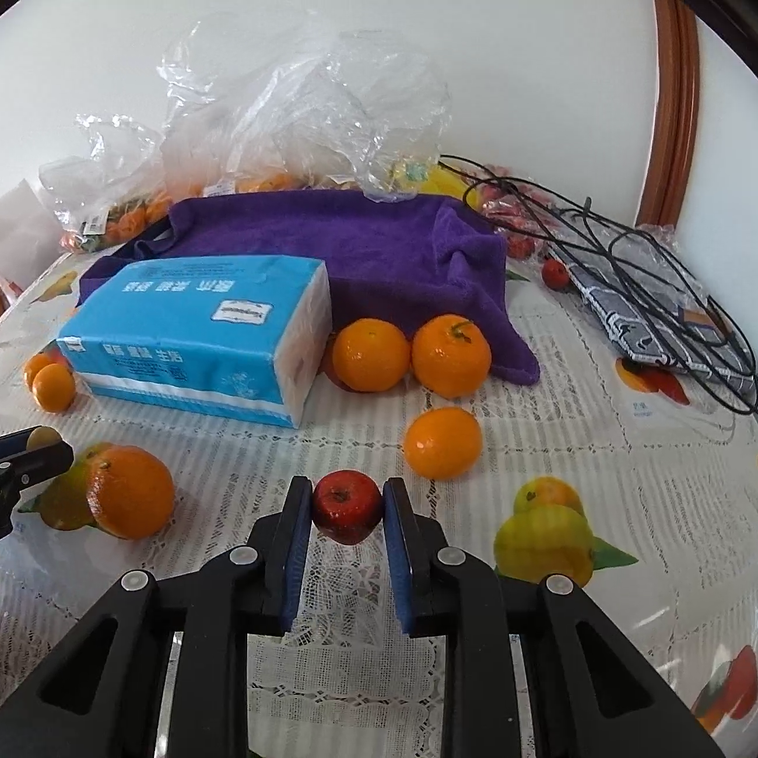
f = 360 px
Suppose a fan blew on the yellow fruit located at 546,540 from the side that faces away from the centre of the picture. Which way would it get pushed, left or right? left
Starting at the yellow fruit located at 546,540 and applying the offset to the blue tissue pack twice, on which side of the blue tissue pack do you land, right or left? left
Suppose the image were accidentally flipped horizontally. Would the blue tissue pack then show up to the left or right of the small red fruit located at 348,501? right
